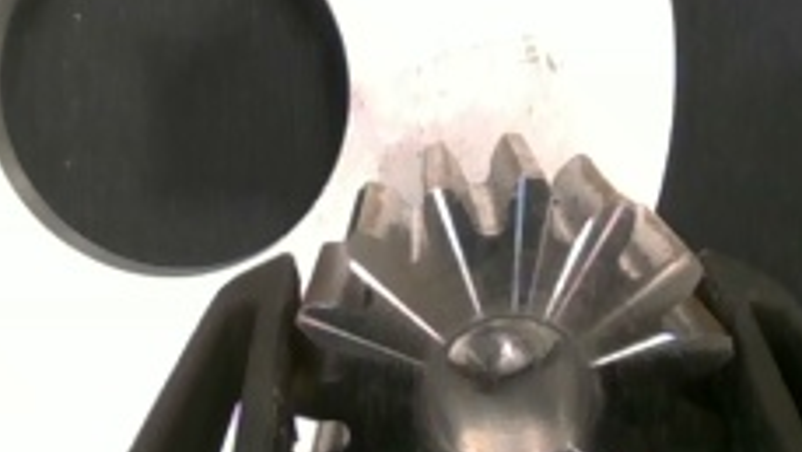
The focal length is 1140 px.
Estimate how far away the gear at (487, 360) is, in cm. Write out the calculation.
Real size ~ 3.1 cm
Opposite edges: (306, 289), (616, 411)
Size in pixels = sqrt((616 - 306)**2 + (411 - 289)**2) = 333 px
Distance = focal length * real size / size in pixels = 1140 * 3.1 / 333 = 10.6 cm
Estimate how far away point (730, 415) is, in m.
0.105
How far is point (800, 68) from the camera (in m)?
0.156
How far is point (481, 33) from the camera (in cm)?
14.9
